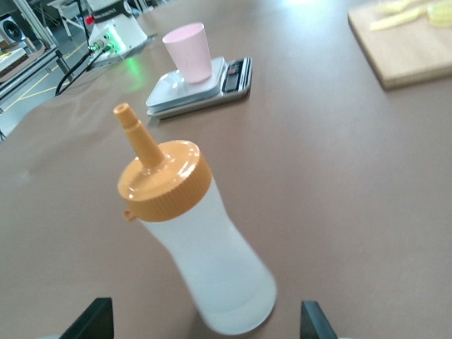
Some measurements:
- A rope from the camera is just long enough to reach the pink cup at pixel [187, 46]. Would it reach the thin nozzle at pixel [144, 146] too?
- yes
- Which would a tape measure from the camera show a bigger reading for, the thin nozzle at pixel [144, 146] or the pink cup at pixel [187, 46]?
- the pink cup
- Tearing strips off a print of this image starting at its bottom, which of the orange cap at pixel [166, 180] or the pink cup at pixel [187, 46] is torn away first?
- the orange cap
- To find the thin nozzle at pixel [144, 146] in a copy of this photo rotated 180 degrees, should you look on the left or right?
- right
